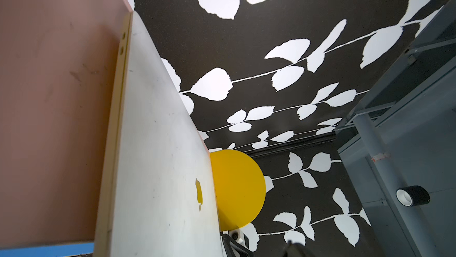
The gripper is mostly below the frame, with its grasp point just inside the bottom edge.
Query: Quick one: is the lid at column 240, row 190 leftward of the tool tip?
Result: No.
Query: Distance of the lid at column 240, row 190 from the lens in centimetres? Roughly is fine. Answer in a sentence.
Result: It's about 46 cm away.
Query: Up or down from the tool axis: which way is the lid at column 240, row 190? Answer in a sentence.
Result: It's down in the gripper's frame.
